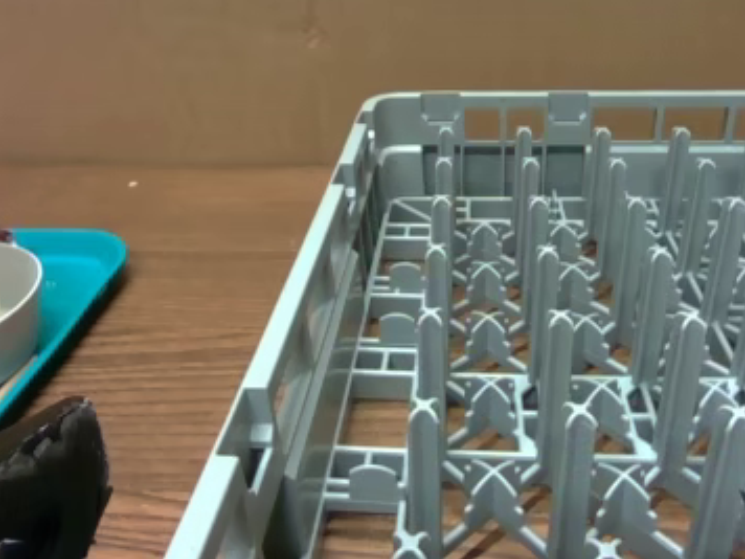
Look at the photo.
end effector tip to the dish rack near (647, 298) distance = 259 millimetres
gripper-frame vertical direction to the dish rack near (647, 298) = down
